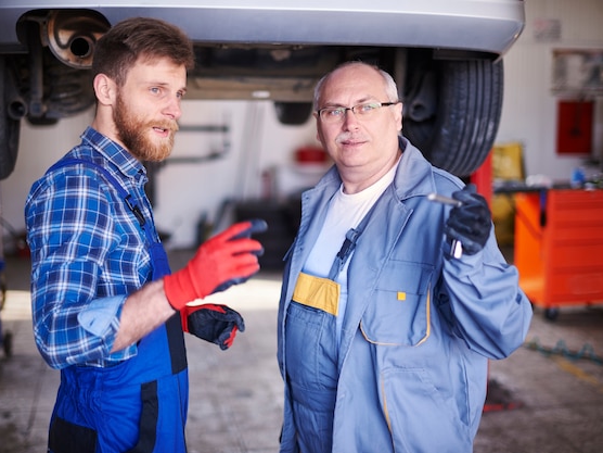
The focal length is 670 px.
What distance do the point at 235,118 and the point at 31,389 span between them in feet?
17.6

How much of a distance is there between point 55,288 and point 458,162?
1.83m

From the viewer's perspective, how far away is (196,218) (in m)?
8.68

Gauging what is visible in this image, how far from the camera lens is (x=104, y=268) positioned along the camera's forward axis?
138 centimetres

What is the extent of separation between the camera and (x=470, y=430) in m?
1.60

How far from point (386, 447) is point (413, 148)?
0.75 metres

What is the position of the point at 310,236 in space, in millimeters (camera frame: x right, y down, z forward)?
(25, 27, 1830)

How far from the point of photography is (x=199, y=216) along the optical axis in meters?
8.67

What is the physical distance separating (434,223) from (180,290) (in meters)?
0.68

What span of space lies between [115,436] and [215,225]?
7.13 metres

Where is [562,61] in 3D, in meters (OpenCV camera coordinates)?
(3.68, -2.33, 9.48)

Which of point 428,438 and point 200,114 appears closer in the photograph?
point 428,438

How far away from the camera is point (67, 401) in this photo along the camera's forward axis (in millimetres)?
1504

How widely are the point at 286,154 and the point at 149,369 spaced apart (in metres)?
7.40

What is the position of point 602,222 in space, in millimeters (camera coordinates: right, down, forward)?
(2371, -34, 5285)

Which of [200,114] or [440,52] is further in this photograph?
[200,114]

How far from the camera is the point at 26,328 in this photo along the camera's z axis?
503 cm

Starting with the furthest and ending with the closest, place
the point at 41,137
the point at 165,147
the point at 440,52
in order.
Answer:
the point at 41,137 > the point at 440,52 > the point at 165,147

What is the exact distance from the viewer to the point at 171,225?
28.4 ft

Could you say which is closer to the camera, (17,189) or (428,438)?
(428,438)

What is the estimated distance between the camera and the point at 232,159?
28.4 feet

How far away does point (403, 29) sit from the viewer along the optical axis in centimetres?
199

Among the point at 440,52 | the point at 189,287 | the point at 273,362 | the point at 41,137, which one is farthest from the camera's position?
the point at 41,137
